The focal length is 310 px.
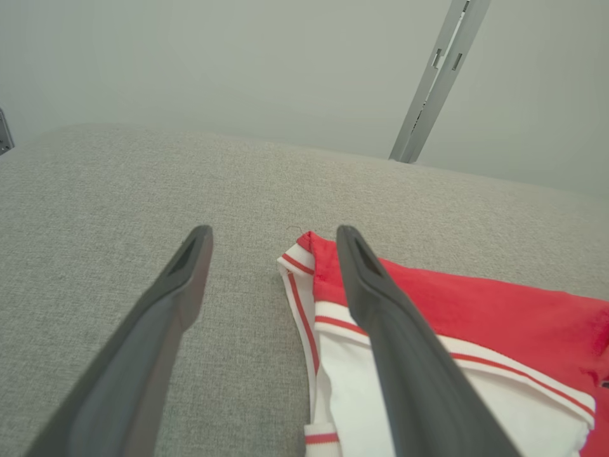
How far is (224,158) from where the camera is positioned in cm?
35.8

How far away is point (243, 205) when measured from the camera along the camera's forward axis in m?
0.289

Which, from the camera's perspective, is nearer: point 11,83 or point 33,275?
point 33,275

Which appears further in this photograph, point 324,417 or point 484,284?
point 484,284

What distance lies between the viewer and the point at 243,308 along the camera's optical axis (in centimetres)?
20.5

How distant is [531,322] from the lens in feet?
0.717

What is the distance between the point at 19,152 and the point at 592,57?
107.3 cm

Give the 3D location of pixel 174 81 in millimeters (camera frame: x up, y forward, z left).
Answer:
(325, 642, 285)

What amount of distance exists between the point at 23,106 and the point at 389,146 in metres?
0.889

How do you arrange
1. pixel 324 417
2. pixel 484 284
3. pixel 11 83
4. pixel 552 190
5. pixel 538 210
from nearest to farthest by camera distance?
1. pixel 324 417
2. pixel 484 284
3. pixel 538 210
4. pixel 552 190
5. pixel 11 83

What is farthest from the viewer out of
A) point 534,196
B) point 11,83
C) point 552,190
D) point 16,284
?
point 11,83

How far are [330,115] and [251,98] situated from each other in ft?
0.619

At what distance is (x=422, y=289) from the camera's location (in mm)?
212

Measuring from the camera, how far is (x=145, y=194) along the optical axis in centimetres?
27.3

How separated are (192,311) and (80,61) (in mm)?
776

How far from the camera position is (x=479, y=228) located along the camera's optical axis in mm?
349

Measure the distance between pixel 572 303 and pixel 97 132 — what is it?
510mm

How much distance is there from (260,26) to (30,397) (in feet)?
2.223

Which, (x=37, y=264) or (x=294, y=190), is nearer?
(x=37, y=264)

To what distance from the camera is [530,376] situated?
0.180m

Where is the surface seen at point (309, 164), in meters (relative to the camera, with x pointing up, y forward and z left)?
(0.082, 0.396, -0.007)

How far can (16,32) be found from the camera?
0.534 metres

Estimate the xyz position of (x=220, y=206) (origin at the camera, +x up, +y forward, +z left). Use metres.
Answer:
(0.020, 0.280, 0.077)
